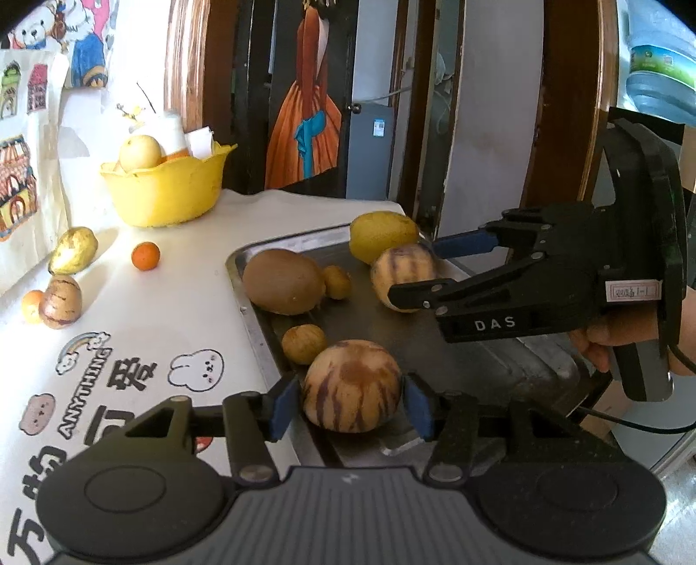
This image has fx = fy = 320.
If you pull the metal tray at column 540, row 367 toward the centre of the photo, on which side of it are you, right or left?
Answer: left
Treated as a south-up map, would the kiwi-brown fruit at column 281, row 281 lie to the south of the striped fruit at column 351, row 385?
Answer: yes
